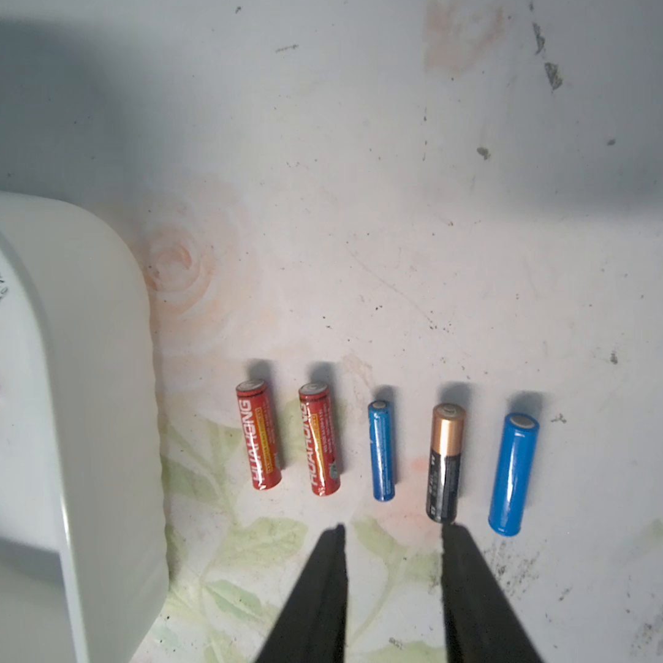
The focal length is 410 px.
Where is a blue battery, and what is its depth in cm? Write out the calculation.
Pixel: (519, 439)
Edges: (503, 534), (523, 414)
Span in the image = √((523 - 503)² + (534 - 414)²) = 122 px
Physical span ≈ 5.1 cm
Depth = focal length · physical span / span in the image = 410 · 5.1 / 122 = 17.1 cm
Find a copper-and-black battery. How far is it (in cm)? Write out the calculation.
Pixel: (449, 416)
Edges: (438, 522), (450, 403)
Span in the image = √((450 - 438)² + (522 - 403)²) = 120 px
Physical span ≈ 5.1 cm
Depth = focal length · physical span / span in the image = 410 · 5.1 / 120 = 17.4 cm
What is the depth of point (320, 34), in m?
0.16
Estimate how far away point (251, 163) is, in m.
0.17
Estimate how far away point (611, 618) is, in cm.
19.3
